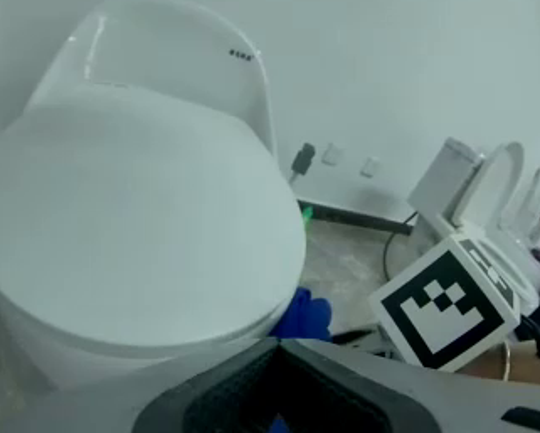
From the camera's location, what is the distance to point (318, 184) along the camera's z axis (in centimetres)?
115.6

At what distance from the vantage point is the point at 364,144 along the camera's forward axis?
107.4cm

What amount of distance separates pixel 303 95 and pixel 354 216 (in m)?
0.727

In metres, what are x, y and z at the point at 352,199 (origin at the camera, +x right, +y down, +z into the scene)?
(0.426, -0.087, 1.272)

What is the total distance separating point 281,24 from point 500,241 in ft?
4.108

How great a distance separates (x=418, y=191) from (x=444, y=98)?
1.646 ft

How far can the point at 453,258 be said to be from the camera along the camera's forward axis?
0.139m

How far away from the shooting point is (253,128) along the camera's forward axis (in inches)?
19.25

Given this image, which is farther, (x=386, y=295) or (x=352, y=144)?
(x=352, y=144)

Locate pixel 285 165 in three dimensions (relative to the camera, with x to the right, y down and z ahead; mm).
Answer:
(64, -213, 1052)

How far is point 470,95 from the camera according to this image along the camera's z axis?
1023mm

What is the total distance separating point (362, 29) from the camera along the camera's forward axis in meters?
0.756

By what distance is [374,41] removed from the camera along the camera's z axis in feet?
2.599

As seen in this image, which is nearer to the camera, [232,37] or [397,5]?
[232,37]

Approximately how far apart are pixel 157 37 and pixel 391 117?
3.217 ft

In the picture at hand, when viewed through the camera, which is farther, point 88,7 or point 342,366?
point 88,7

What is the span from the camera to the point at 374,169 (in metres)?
1.178

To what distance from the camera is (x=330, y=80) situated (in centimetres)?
86.0

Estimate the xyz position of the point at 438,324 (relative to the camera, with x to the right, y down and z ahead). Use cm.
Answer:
(10.5, 6.7, 13.5)

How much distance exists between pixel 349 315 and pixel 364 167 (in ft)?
2.239

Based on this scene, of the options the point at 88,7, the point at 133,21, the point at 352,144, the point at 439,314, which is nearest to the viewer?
the point at 439,314

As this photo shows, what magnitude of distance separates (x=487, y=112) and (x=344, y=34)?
3.371 ft

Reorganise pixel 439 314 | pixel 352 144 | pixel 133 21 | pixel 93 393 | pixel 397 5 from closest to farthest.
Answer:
pixel 93 393
pixel 439 314
pixel 133 21
pixel 397 5
pixel 352 144
